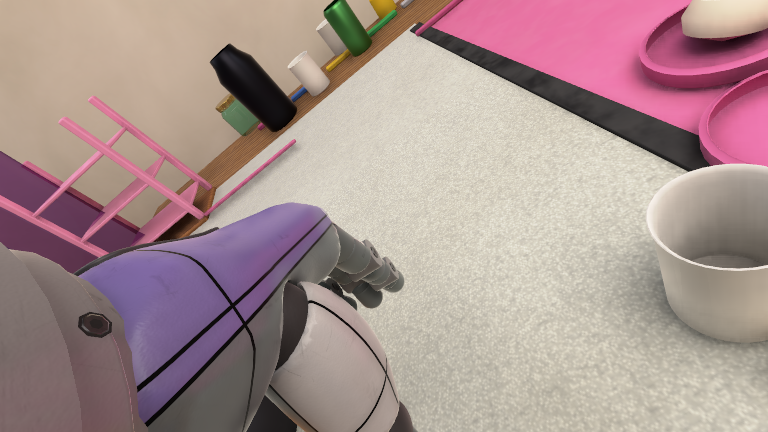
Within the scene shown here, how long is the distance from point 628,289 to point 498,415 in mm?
129

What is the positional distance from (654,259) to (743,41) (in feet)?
0.767

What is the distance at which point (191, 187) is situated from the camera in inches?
38.00

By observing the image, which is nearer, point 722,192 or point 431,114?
point 722,192

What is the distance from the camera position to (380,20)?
1.115 meters

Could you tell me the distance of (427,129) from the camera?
1.809ft

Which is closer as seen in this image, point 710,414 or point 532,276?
point 710,414

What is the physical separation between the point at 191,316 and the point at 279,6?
1.357 m

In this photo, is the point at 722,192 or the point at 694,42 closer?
the point at 722,192

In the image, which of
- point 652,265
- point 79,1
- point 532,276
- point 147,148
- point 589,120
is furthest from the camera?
point 147,148

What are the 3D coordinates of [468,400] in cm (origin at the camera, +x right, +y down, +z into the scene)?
(6.4, 14.1, 27.7)

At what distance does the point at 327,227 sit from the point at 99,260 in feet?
0.227

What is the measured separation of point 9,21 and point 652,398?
1633 mm

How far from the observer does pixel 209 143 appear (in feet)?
4.498

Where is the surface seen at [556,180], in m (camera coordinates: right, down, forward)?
(0.169, -0.035, 0.355)

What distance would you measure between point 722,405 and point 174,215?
3.254ft

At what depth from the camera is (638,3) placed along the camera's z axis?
44.6 cm

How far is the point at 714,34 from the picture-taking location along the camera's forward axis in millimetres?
316

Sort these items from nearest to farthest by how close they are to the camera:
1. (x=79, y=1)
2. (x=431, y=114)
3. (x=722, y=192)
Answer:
(x=722, y=192)
(x=431, y=114)
(x=79, y=1)

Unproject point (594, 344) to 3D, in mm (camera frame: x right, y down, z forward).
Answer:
(146, 89, 251)

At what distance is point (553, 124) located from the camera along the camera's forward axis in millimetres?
404

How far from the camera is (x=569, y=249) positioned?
0.997 feet

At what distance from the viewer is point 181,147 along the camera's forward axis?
1.354m
